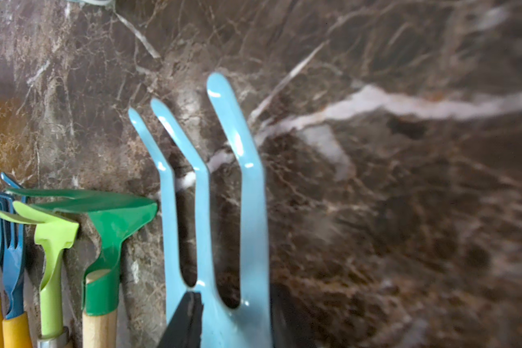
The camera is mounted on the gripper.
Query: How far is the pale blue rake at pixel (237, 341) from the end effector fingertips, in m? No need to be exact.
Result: 0.01 meters
